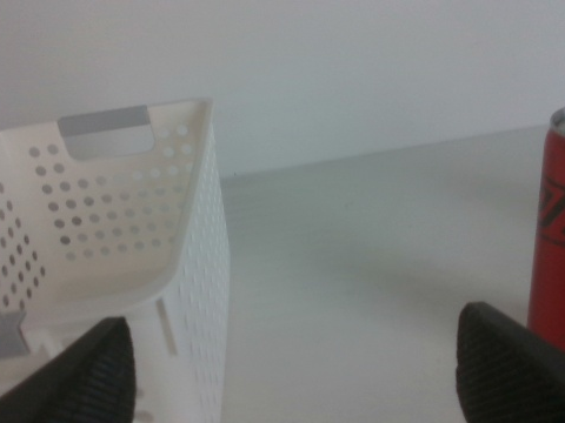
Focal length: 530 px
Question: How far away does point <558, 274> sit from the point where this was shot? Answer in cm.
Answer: Approximately 25.9 centimeters.

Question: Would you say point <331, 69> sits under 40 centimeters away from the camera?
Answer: no

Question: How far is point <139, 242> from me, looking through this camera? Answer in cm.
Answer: That's 48.8 centimeters.

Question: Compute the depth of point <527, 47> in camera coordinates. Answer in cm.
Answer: It's roughly 59.9 centimeters from the lens.

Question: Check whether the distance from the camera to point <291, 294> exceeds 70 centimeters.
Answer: no

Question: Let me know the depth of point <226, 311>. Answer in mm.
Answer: The depth is 401 millimeters.

